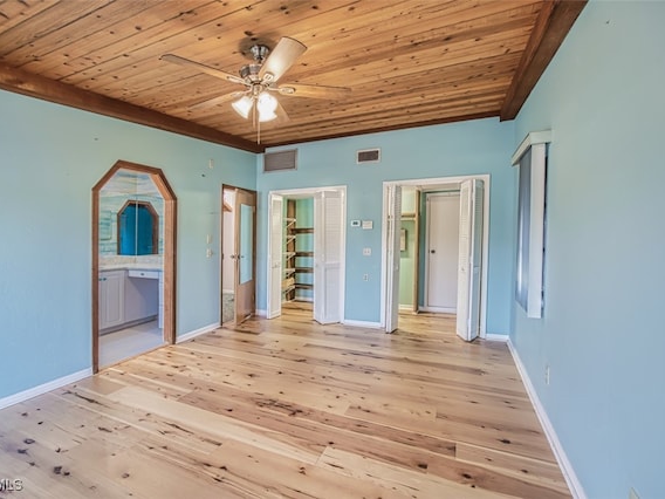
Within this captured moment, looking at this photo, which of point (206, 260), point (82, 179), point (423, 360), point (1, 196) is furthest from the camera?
point (206, 260)

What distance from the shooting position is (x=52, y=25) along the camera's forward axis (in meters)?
2.12

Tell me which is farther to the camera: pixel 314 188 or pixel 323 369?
pixel 314 188

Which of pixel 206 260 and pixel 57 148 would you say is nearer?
pixel 57 148

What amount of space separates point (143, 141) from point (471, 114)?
3959 millimetres

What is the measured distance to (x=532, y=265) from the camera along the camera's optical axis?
267cm

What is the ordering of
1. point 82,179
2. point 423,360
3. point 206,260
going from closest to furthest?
point 82,179 < point 423,360 < point 206,260

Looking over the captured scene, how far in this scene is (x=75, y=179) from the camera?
10.1 feet

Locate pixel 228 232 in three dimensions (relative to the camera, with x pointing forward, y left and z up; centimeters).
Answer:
(752, 236, 38)

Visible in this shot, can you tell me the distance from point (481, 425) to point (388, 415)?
0.67m

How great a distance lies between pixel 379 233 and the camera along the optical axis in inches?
196

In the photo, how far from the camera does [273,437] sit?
2318 mm

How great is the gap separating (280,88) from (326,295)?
3.42 m

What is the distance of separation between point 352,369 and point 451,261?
3.33 metres

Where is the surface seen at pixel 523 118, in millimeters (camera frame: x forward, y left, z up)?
(3623, -1992, 1364)

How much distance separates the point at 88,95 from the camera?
314 centimetres

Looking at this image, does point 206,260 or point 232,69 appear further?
point 206,260

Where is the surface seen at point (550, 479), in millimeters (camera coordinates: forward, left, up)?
(1986, -1241, -1314)

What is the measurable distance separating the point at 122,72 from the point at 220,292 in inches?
122

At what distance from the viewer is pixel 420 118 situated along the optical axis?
4.43 m

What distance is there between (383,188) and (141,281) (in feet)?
12.7

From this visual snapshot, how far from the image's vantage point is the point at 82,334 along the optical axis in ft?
10.5

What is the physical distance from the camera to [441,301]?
20.2 feet
